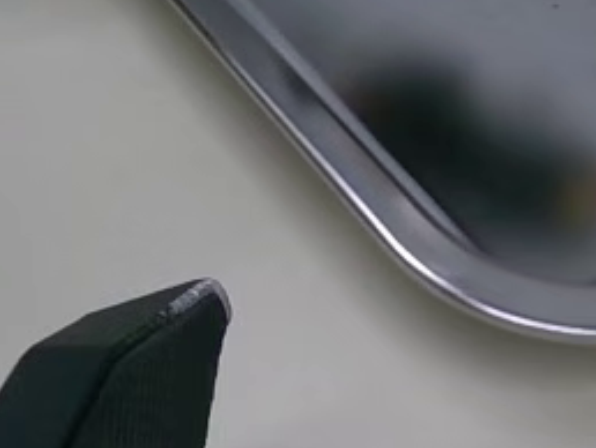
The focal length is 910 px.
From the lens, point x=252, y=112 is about 228 millimeters away.
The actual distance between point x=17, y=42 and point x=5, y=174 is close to 47 millimeters.
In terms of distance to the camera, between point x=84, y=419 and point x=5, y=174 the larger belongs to point x=5, y=174.
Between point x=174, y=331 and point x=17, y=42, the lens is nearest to point x=174, y=331.
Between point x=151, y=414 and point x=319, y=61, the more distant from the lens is point x=319, y=61.
